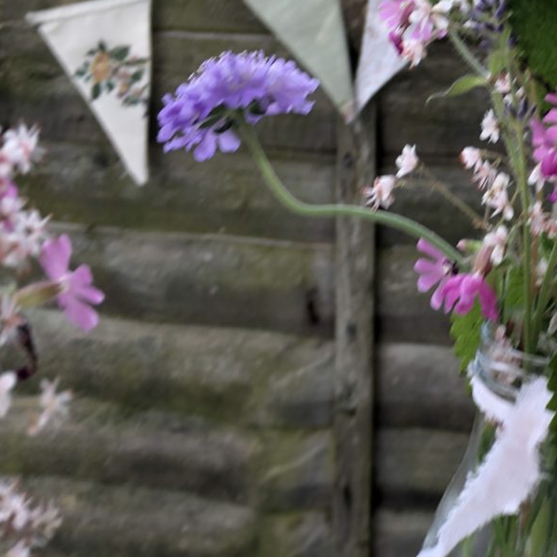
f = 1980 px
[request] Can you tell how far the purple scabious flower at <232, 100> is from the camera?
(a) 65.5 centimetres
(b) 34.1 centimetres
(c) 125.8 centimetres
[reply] (a)
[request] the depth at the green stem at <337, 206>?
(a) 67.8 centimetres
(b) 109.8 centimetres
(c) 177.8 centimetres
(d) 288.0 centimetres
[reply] (a)
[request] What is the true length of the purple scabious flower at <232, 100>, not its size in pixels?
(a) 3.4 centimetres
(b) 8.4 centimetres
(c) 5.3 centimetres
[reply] (c)
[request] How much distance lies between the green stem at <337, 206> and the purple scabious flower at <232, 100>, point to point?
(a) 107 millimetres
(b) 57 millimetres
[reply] (b)
